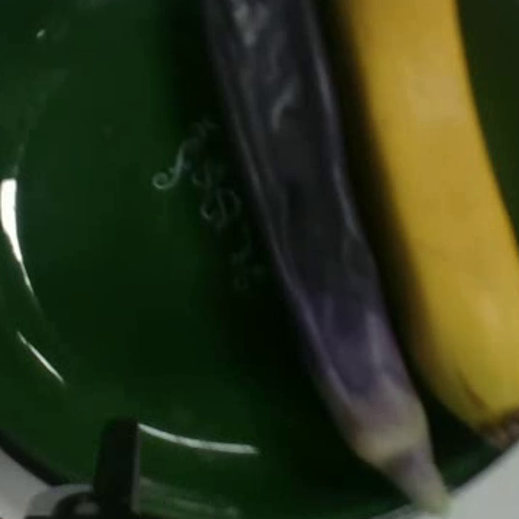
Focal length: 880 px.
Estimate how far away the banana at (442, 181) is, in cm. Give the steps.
Actual size ~ 3.2 cm
Endpoints: (380, 196), (493, 170)
Size in pixels = sqrt((493 - 380)**2 + (196 - 170)**2) = 116 px
Distance from the camera = focal length * actual size / size in pixels = 880 * 3.2 / 116 = 24.3 cm
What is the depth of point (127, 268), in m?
0.29
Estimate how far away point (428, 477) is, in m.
0.23
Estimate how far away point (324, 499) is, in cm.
25.1
